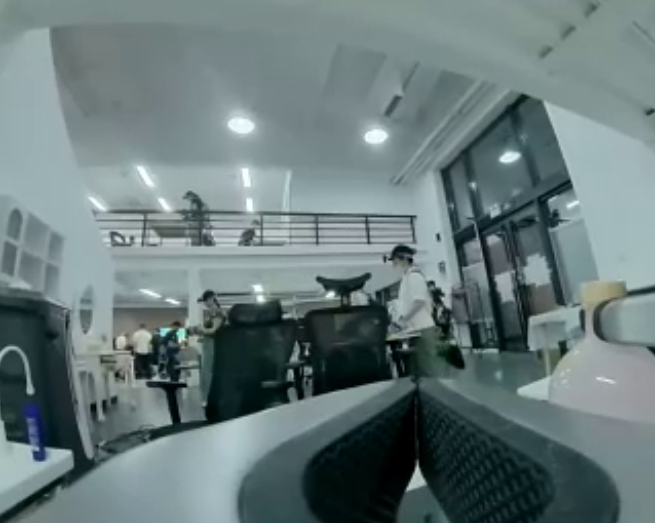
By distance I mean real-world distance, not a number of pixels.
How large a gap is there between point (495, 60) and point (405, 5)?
662 mm

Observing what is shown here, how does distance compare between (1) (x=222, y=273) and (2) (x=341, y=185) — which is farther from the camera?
(2) (x=341, y=185)

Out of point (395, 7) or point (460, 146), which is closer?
point (395, 7)

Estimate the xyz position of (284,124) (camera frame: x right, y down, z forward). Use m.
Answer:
(-1.040, -2.991, 6.600)

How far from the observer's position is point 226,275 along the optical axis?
6.62 meters

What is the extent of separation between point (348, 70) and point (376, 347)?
5257mm

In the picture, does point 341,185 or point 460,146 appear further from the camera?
point 341,185

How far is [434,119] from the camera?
18.884ft

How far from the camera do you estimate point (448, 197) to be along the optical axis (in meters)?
6.70

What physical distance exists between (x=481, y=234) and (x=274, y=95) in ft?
16.47

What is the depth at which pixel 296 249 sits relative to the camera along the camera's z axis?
659.8cm

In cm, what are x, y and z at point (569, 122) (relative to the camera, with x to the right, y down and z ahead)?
(320.0, -191.6, 310.0)

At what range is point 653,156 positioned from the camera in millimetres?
2058

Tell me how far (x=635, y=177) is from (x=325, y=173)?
6.70 metres

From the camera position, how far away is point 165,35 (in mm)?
4335

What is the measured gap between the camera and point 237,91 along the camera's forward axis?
18.591 ft

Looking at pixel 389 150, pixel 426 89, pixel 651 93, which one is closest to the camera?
pixel 651 93

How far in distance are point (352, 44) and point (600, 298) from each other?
1.78m

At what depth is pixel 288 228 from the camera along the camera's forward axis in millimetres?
7096

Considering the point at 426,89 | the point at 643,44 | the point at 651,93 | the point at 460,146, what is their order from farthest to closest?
the point at 460,146 > the point at 426,89 > the point at 651,93 > the point at 643,44

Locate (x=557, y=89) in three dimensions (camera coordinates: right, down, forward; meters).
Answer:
(1.622, -1.281, 1.646)

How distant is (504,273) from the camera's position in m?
5.07

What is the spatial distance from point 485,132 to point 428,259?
3.10 metres
